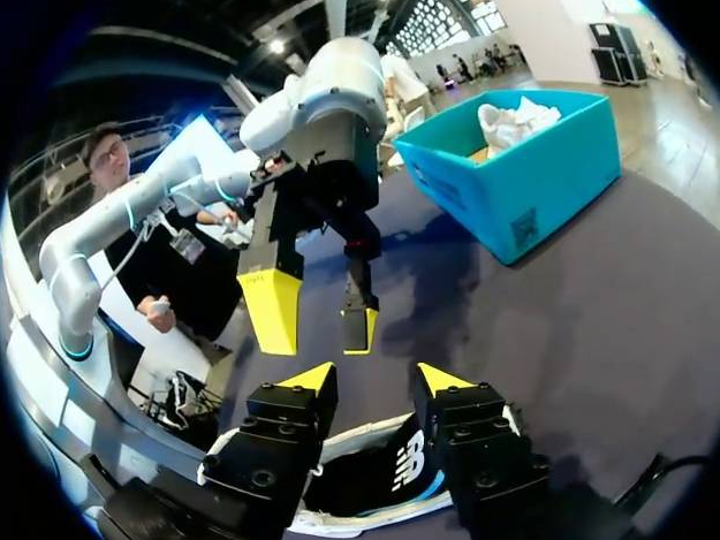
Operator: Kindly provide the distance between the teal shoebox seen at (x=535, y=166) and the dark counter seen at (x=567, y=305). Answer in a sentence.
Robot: The real-world distance between the teal shoebox seen at (x=535, y=166) and the dark counter seen at (x=567, y=305) is approximately 6.1in.
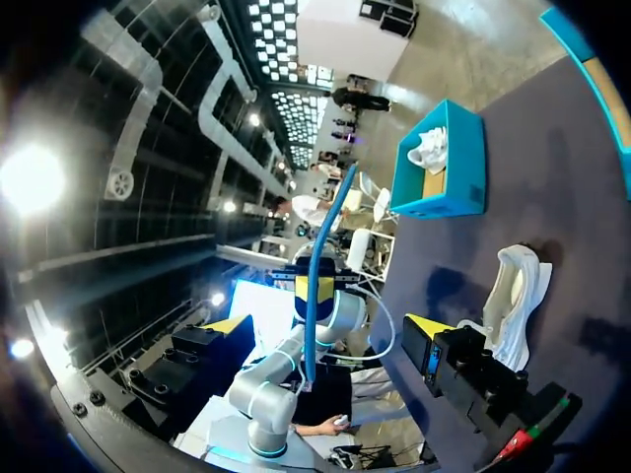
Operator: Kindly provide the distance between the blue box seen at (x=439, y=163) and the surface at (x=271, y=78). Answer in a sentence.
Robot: The real-world distance between the blue box seen at (x=439, y=163) and the surface at (x=271, y=78) is approximately 306.1in.
